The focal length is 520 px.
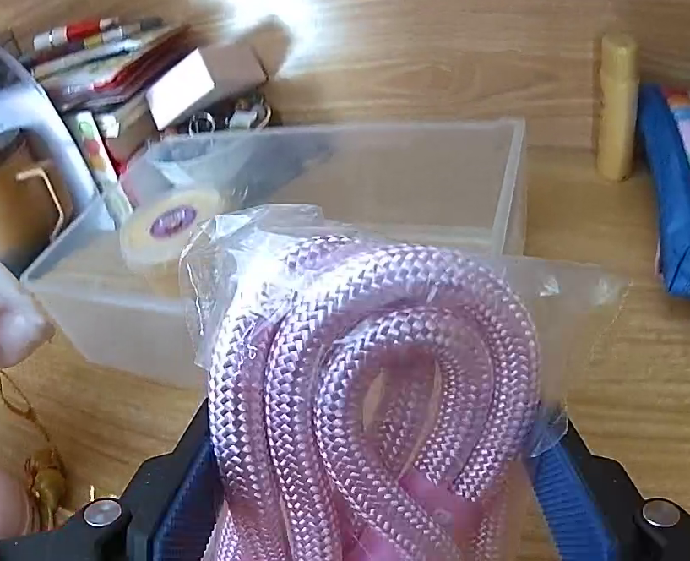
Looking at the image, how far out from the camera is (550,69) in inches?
13.54

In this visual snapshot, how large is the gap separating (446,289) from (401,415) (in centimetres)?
2.8

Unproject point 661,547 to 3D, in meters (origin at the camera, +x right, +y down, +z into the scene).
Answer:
(0.048, 0.042, 0.062)

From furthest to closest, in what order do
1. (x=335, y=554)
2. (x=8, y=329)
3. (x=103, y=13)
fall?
(x=103, y=13) → (x=8, y=329) → (x=335, y=554)

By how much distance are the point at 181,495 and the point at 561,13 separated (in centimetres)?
37.0

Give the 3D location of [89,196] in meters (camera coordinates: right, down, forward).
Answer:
(-0.226, -0.073, 0.418)

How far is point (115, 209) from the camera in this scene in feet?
1.069

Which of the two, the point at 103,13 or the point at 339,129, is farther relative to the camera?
the point at 103,13

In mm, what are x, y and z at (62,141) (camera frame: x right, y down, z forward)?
(-237, -115, 380)

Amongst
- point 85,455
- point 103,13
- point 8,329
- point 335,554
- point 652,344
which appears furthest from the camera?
point 103,13

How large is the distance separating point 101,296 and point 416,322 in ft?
0.601

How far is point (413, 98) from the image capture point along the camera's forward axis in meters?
0.397

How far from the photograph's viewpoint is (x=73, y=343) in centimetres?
29.8

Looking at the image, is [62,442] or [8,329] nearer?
[8,329]

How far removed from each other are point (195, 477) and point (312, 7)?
37.8cm

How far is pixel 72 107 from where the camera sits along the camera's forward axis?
1.211 ft

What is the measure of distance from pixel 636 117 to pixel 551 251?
0.377ft

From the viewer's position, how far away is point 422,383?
0.347 ft

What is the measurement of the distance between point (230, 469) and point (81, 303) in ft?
0.622

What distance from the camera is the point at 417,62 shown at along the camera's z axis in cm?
37.7

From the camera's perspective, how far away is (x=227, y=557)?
0.099 metres

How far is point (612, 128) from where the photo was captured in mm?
309

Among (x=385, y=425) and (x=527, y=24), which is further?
(x=527, y=24)
